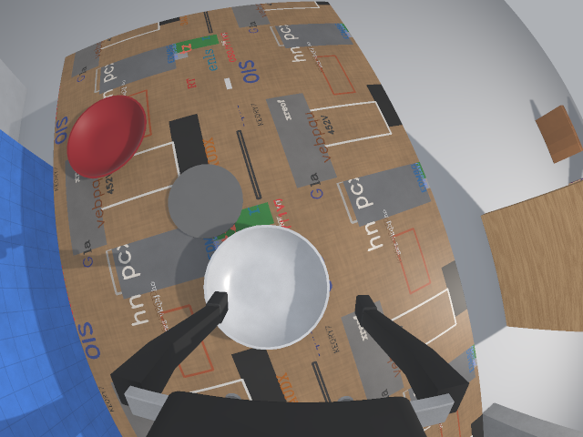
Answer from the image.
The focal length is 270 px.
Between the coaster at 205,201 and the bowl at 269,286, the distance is 12.8 centimeters.
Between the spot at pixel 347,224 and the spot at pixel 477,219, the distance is 120.1 centimeters.
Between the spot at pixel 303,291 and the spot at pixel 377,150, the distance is 22.9 centimeters.
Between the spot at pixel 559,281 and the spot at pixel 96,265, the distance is 150.1 centimeters.
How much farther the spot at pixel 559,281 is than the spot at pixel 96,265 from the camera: 46.6 centimeters.
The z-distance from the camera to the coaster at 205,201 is 32.2 centimeters.
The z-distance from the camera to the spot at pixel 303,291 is 31.6 centimeters.
